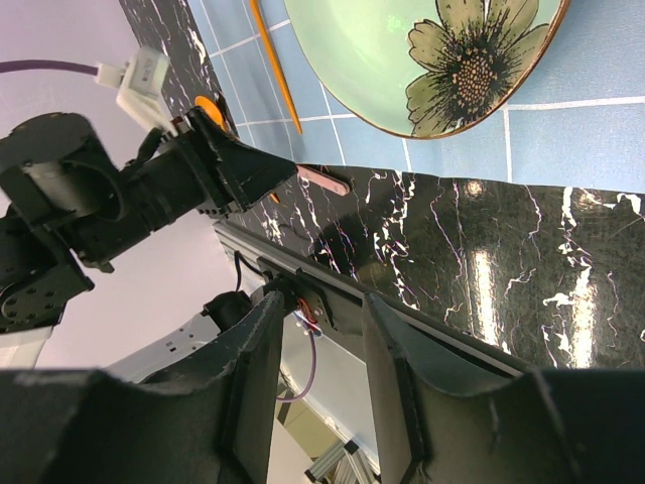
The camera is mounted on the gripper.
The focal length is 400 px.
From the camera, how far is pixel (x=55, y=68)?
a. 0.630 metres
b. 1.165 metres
a.
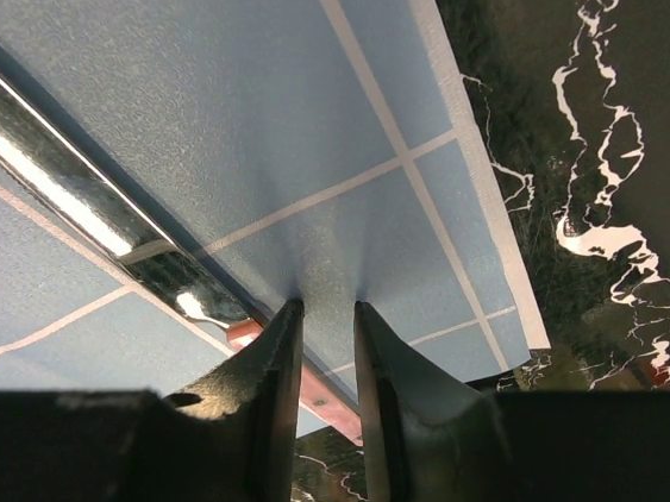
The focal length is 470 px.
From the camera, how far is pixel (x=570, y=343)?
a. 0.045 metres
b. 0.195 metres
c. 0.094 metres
b.
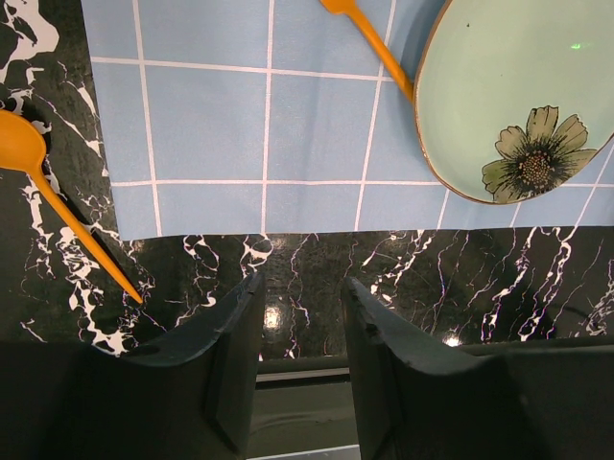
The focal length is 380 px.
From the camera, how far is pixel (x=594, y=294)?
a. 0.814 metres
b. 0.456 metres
b.
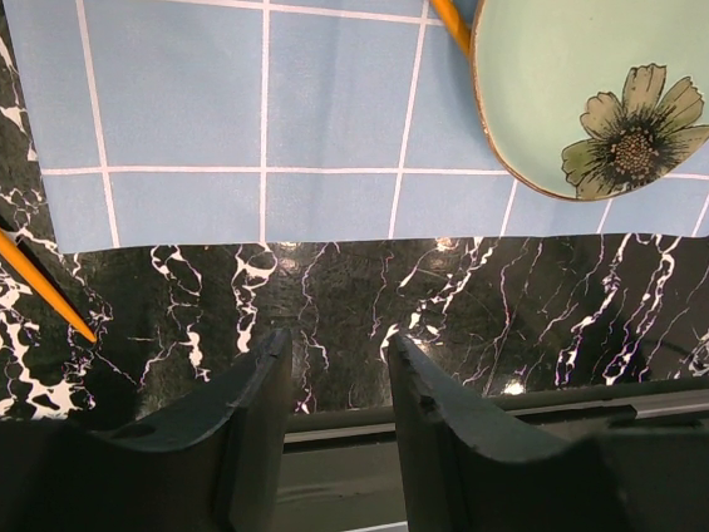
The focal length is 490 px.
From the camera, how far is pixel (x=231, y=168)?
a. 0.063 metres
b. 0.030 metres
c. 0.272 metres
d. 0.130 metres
c.
